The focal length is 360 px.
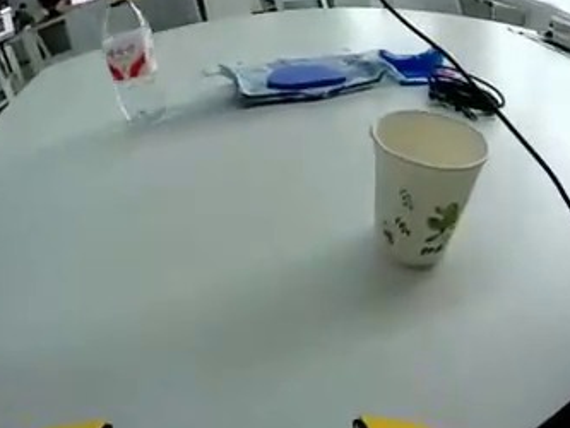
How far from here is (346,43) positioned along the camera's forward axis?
25.50 inches

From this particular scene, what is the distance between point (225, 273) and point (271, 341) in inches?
2.31

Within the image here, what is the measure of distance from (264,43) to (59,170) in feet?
1.565

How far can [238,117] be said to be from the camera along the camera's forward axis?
398 millimetres

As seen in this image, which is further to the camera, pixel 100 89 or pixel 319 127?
pixel 100 89

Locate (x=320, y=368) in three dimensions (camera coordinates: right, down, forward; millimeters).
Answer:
(20, 78, 172)

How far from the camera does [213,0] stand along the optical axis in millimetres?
2739

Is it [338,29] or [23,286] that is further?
[338,29]

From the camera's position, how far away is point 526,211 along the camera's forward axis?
0.871ft

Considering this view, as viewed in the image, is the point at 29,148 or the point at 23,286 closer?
the point at 23,286

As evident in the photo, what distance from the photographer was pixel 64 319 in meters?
0.196

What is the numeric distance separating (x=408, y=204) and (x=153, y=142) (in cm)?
28.1

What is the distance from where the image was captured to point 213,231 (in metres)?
0.254

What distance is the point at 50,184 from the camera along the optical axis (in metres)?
0.327

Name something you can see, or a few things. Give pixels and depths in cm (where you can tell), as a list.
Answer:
- water bottle (132, 59)
- blue packets (308, 76): 46.1 cm
- paper cup (425, 187): 17.8 cm

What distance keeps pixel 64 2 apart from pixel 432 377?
8.906 ft

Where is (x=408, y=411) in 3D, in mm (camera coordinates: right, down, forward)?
(64, 94, 151)

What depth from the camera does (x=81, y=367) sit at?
0.558 feet
